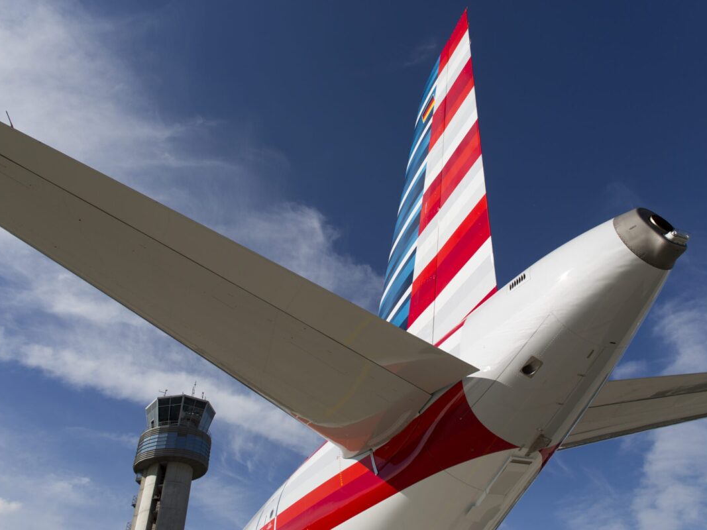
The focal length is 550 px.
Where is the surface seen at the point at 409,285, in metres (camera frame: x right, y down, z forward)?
(0.73, 0.26, 7.14)

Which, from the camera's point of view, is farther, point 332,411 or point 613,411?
point 613,411

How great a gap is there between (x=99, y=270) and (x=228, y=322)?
2.68ft

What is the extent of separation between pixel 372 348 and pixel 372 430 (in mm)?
1034

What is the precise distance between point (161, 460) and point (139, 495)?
397cm

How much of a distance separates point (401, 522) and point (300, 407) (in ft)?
3.60

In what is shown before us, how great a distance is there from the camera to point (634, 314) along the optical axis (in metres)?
3.53

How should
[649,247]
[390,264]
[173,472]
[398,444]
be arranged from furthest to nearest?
1. [173,472]
2. [390,264]
3. [398,444]
4. [649,247]

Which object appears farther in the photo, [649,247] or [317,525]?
[317,525]

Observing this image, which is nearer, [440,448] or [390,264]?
[440,448]

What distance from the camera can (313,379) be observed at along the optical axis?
11.9 feet

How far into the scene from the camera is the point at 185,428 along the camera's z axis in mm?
58650

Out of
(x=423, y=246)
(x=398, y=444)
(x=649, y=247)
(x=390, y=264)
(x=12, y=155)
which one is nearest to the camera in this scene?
(x=12, y=155)

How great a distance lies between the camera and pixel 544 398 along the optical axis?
12.0ft

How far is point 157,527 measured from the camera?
51.6m

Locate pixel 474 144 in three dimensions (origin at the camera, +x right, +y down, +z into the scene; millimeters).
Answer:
(1494, -1490, 6745)

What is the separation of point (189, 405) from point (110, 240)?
204ft

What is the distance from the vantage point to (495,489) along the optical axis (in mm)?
3805

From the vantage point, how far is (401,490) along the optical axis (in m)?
3.96

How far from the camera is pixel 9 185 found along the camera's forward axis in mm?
2908

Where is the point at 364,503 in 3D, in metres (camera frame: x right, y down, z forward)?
(0.09, 1.83, 4.18)

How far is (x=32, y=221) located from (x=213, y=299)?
1070 millimetres

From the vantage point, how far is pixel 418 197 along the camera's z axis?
8.01 metres
